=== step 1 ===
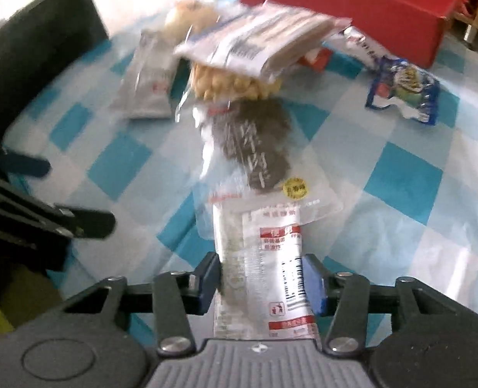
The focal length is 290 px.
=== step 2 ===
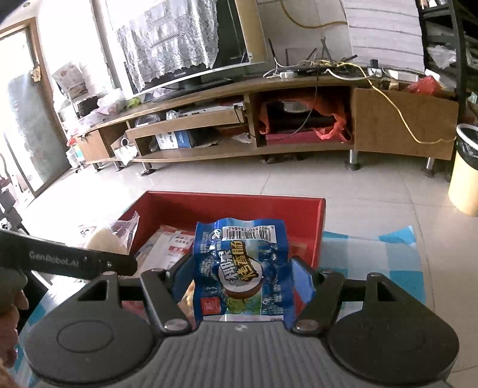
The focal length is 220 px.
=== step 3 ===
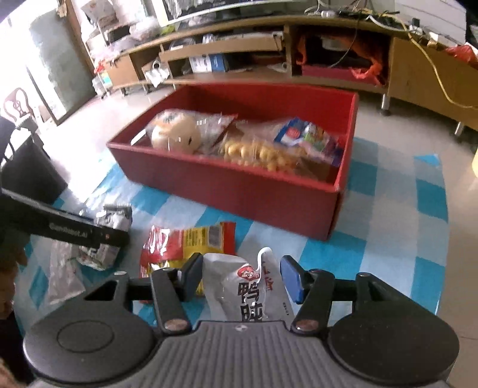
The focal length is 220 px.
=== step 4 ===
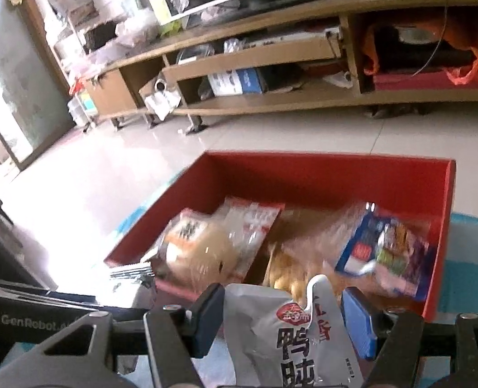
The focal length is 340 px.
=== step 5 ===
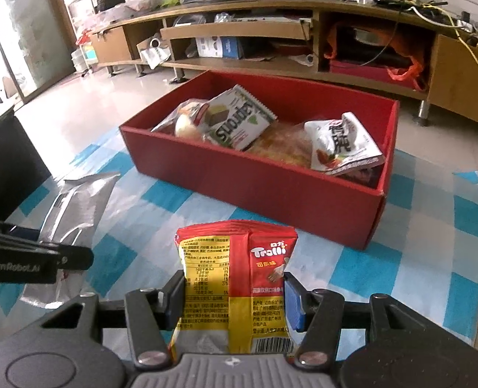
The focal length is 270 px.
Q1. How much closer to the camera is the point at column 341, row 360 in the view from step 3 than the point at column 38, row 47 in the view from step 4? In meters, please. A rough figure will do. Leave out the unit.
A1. 2.25

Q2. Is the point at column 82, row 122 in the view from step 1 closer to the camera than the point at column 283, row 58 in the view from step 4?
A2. yes

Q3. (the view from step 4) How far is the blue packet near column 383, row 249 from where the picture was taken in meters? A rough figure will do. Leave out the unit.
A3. 0.22

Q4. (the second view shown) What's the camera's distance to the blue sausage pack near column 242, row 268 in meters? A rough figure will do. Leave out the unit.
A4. 0.13

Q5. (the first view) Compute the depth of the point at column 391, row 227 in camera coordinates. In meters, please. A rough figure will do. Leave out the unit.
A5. 0.19

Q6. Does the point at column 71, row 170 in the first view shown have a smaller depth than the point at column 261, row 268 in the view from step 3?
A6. no

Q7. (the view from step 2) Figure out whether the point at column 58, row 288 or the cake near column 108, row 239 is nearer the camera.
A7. cake near column 108, row 239

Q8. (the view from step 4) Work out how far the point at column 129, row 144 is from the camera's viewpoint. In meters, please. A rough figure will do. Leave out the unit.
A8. 1.62

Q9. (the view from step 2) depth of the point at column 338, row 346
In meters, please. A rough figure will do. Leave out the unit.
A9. 0.04

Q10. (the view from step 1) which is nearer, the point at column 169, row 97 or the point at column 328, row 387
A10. point at column 328, row 387

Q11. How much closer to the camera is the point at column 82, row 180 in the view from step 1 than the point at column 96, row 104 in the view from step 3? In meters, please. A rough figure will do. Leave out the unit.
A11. 1.49

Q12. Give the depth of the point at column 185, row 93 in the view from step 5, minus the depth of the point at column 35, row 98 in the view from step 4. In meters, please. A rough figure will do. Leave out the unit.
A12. -2.03

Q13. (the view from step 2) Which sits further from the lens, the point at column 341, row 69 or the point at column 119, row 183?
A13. point at column 119, row 183

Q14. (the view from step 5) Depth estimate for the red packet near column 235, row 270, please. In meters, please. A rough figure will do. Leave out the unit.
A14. 0.13

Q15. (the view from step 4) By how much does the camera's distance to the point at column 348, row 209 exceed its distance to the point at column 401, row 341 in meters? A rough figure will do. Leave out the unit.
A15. 0.25

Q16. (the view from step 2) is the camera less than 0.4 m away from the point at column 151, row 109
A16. no

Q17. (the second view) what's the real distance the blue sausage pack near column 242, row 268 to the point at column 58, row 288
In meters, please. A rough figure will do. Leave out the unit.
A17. 0.40

